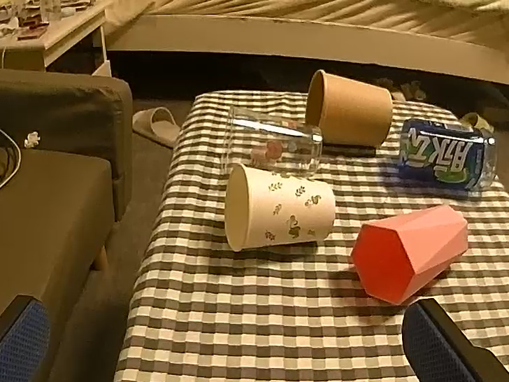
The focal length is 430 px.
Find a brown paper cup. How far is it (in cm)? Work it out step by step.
Pixel: (351, 111)
Endpoints: (339, 144), (357, 81)
Size in the image = sqrt((357 - 339)**2 + (144 - 81)**2) = 66 px
Real size ~ 7.6 cm
Depth = focal length * real size / size in the image = 430 * 7.6 / 66 = 49.5 cm
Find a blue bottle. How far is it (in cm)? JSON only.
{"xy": [448, 158], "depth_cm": 41.4}
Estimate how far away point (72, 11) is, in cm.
119.4
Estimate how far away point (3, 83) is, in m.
0.848
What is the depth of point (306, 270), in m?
0.353
